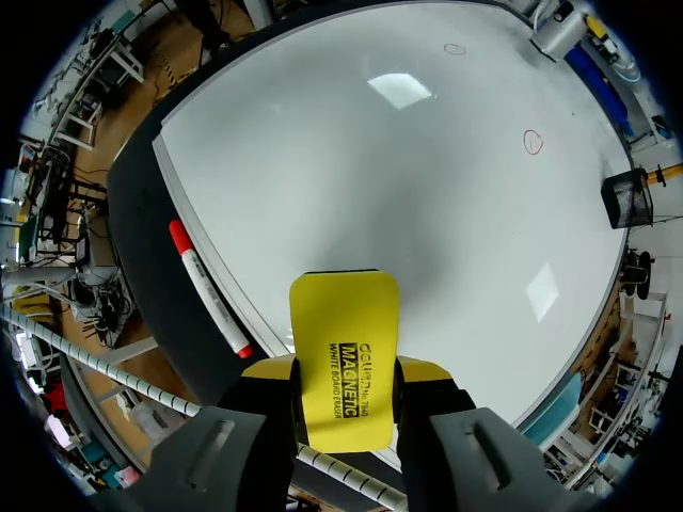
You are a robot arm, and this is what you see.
Operator: What's the depth to the eraser at x=344, y=320?
Robot: about 9 centimeters
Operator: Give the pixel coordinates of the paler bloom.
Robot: not in the image
Operator: Pick the farther one: the surface at x=296, y=73 or the surface at x=322, y=365.
Robot: the surface at x=296, y=73
